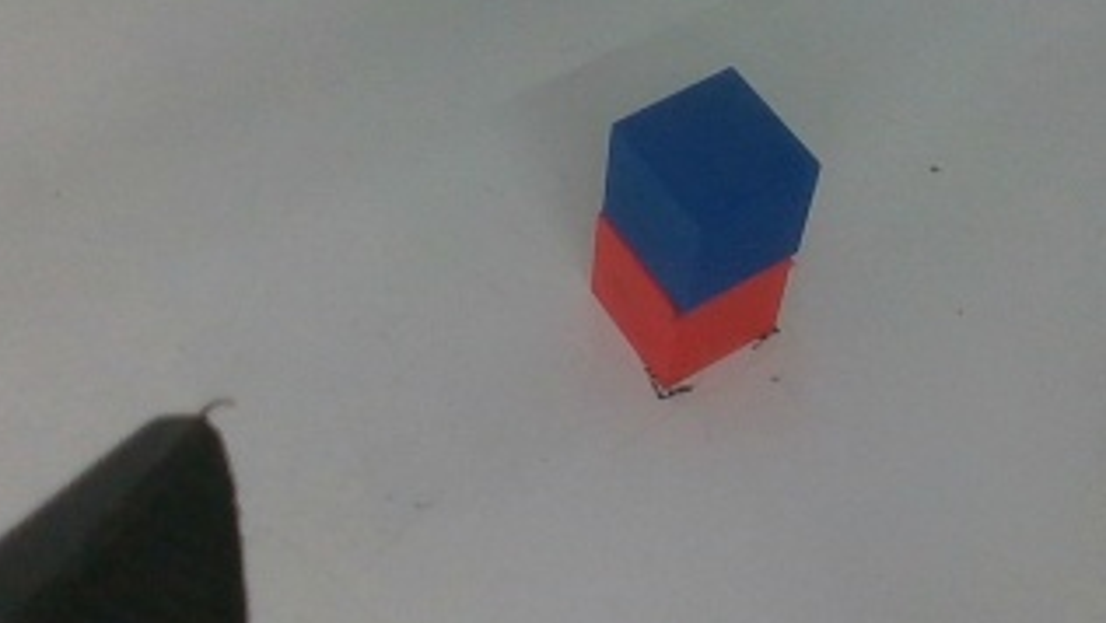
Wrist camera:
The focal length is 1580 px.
* **grip width for the blue cube at (715, 173):** 68 mm
